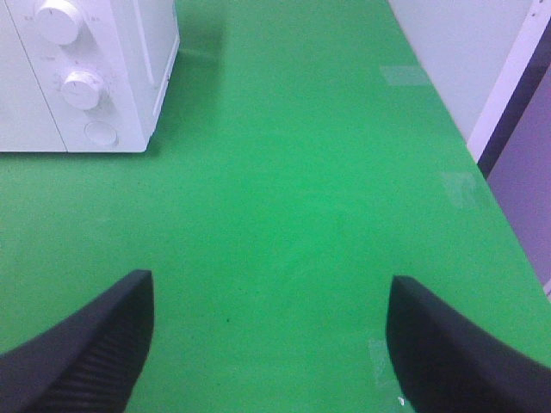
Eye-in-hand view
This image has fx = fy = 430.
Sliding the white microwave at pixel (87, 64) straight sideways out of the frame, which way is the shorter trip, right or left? left
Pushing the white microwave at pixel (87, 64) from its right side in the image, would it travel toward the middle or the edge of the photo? the edge
